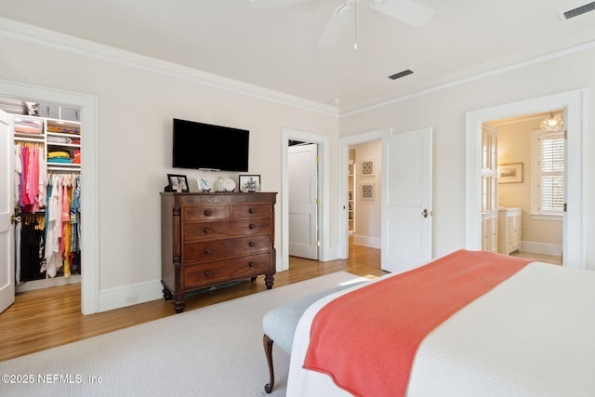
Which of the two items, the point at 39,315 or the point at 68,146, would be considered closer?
the point at 39,315

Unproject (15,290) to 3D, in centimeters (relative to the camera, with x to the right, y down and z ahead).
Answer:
(-329, 107, 333)

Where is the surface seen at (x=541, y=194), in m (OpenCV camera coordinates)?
(4.63, -0.07, 5.42)

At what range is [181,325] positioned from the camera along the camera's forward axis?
254 cm

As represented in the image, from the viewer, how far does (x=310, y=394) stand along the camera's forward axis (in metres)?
1.21

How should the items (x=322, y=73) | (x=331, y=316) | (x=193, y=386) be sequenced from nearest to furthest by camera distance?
(x=331, y=316) < (x=193, y=386) < (x=322, y=73)

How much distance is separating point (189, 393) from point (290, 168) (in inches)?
162

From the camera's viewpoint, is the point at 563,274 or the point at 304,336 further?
the point at 563,274

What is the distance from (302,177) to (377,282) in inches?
143

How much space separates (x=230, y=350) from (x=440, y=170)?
325 centimetres

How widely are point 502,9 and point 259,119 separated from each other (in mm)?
2848

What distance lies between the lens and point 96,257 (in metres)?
2.84

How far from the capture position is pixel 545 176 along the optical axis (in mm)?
5348

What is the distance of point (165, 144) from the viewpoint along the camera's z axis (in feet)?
10.7

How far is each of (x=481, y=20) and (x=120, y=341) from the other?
4014 mm

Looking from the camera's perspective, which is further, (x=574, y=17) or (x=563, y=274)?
(x=574, y=17)

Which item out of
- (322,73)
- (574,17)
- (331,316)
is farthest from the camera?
(322,73)

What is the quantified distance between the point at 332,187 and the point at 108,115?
335 centimetres

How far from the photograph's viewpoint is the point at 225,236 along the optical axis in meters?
3.15

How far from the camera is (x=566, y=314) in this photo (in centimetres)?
119

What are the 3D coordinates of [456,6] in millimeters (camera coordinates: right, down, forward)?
(1263, -1533, 2275)

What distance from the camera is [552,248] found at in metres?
5.29

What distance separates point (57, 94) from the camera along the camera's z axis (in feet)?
8.66
